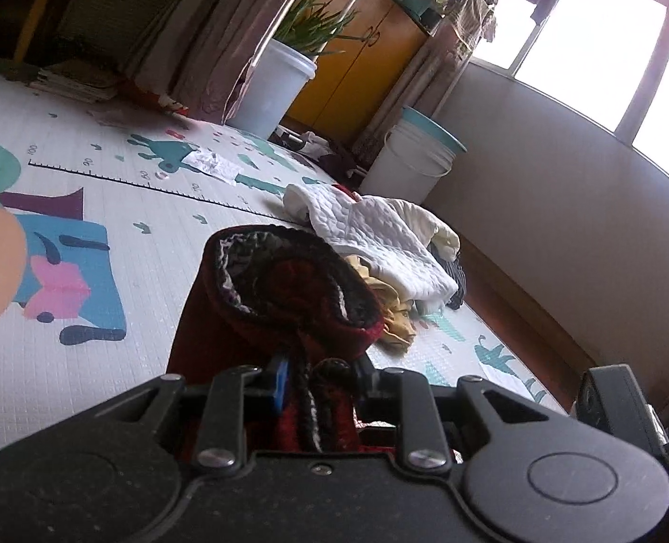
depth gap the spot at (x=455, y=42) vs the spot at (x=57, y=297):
1.40 meters
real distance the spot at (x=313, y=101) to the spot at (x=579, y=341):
1.67 meters
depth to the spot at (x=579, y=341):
1.27 meters
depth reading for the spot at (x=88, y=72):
0.70 meters
